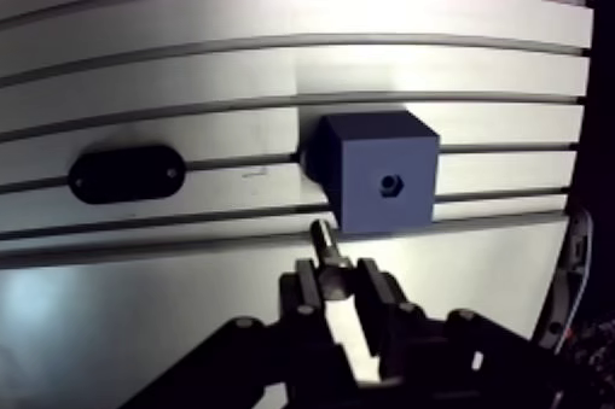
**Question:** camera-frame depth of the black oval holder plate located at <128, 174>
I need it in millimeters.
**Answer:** 376 millimeters.

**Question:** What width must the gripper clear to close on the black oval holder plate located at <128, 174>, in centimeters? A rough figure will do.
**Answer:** 4 centimeters.

